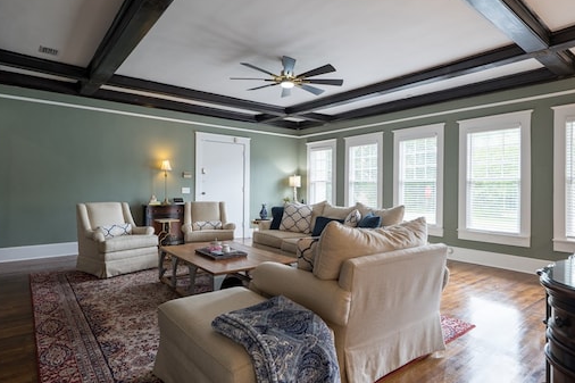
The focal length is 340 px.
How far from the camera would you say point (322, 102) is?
21.3ft

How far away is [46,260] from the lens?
218 inches

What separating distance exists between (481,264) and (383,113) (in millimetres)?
3265

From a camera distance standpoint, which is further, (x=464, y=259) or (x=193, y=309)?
(x=464, y=259)

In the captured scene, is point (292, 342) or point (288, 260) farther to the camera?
point (288, 260)

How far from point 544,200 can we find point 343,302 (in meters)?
4.23

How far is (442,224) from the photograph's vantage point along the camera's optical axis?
569 centimetres

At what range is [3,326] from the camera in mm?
3048

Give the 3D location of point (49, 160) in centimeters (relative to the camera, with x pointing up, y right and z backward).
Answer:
(49, -378, -580)

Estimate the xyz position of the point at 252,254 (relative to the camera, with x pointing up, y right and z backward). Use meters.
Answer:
(-0.70, -0.38, -3.93)

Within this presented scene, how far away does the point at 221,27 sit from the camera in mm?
3592

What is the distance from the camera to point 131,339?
9.01 feet

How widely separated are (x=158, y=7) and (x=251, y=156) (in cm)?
517

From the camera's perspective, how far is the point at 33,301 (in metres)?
3.63

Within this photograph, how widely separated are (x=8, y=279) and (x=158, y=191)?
270cm

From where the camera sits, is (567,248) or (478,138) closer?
(567,248)

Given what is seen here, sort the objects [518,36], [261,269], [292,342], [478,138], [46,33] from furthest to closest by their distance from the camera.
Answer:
[478,138]
[46,33]
[518,36]
[261,269]
[292,342]

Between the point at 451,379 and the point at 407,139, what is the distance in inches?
189

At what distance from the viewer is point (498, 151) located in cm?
499

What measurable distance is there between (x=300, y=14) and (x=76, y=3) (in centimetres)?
203

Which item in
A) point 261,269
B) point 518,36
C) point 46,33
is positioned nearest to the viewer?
point 261,269

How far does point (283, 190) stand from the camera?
8600 millimetres

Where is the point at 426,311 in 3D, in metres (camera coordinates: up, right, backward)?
(-0.82, 0.96, -2.29)
